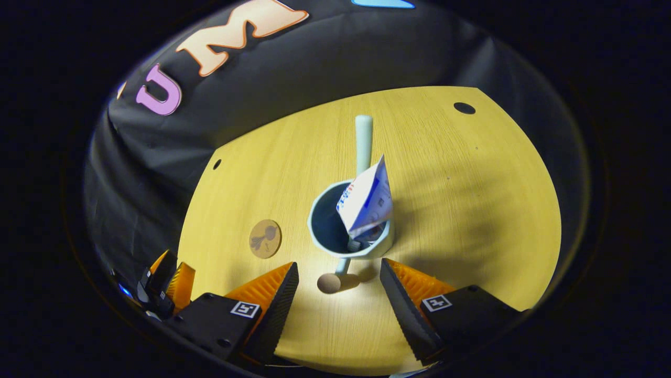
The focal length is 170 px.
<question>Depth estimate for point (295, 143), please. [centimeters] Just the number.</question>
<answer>40.6</answer>
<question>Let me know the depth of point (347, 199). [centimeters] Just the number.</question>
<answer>9.5</answer>
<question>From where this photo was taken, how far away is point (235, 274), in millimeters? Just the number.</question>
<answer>280</answer>
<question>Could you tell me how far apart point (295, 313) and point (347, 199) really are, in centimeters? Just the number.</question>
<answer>25.7</answer>
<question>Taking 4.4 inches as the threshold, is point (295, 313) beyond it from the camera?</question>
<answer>yes</answer>
